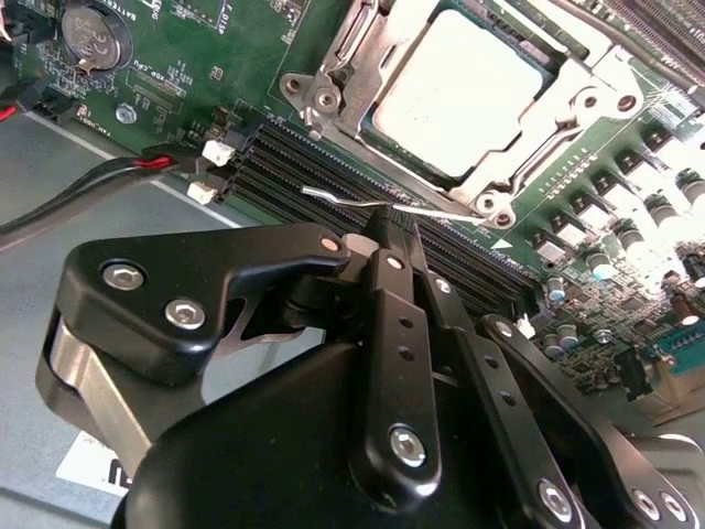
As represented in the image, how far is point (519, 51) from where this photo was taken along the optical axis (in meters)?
0.128

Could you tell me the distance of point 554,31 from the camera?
0.128 metres

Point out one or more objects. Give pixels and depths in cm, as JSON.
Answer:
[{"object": "lowered cpu cover", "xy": [500, 175], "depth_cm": 15.5}]

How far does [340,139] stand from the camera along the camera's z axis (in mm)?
159

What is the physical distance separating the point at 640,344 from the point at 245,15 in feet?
0.719

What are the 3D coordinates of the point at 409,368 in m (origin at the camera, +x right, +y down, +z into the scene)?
(0.011, 0.020, 0.081)

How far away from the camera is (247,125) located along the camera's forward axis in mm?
152

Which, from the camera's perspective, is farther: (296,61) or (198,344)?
(296,61)

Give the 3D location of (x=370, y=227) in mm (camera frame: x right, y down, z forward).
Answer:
(7, -12, 151)

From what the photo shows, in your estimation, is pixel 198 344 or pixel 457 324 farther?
pixel 457 324

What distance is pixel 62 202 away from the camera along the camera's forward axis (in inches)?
4.86

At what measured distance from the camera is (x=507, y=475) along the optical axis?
0.068m

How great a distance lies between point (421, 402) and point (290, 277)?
4.7 cm

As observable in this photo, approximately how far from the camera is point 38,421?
11.0 cm

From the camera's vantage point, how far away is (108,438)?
7.0cm

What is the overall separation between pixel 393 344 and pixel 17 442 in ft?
0.316

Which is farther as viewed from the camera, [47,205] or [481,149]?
[481,149]

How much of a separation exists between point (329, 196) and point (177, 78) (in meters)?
0.070
